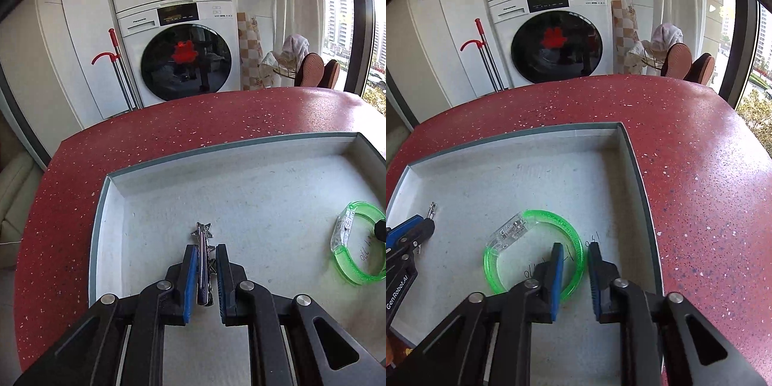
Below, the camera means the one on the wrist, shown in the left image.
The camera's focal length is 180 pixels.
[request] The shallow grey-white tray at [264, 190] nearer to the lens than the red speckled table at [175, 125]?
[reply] Yes.
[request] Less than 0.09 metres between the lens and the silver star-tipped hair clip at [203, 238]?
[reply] No.
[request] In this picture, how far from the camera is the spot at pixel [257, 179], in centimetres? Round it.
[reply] 16
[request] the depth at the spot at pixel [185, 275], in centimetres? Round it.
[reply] 8
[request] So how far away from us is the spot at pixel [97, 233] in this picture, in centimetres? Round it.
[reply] 12
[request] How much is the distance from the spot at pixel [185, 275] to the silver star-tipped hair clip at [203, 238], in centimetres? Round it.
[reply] 5
